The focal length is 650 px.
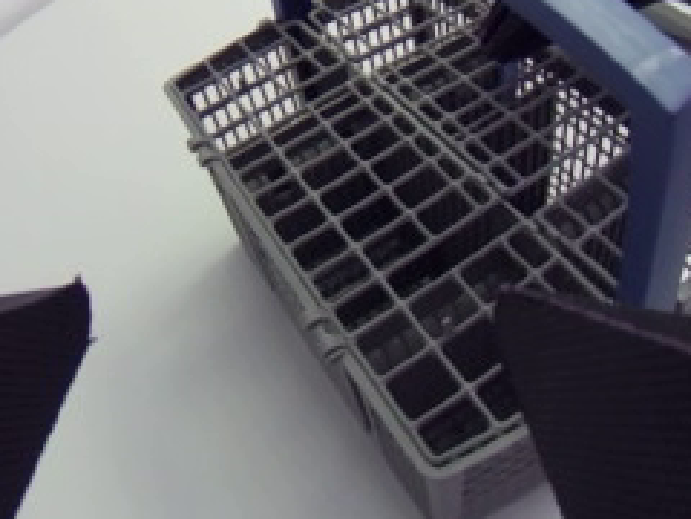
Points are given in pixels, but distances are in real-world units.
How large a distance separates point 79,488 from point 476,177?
0.244m

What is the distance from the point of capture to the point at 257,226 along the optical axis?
22.9 centimetres

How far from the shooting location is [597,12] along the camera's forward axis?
12.6 centimetres

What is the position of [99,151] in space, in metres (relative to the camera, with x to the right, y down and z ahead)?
(-0.180, -0.076, 0.450)

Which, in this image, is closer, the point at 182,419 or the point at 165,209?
the point at 182,419

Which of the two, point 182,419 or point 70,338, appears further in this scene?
point 182,419

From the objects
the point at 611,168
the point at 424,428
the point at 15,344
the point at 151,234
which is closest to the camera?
the point at 15,344

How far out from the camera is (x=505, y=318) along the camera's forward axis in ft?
0.357

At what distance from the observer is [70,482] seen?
0.303 metres

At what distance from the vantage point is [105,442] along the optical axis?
1.035 ft

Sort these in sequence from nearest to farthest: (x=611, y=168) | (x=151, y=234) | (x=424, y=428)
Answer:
(x=424, y=428) < (x=611, y=168) < (x=151, y=234)

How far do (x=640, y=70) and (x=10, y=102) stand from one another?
0.536 metres

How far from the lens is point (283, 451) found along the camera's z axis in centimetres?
30.2

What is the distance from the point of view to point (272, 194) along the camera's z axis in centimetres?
23.8

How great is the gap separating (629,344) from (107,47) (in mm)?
555

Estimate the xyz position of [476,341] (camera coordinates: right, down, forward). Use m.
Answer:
(0.040, 0.026, 0.197)

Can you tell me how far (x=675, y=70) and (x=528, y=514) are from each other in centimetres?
21.0

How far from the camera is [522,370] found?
102 millimetres

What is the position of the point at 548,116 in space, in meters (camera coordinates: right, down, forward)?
(0.081, -0.054, 0.244)

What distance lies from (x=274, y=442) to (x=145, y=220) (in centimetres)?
17.5

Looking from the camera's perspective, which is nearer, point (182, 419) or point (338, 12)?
point (338, 12)

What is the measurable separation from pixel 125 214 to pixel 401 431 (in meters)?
0.289

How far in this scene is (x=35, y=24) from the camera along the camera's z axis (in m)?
0.584
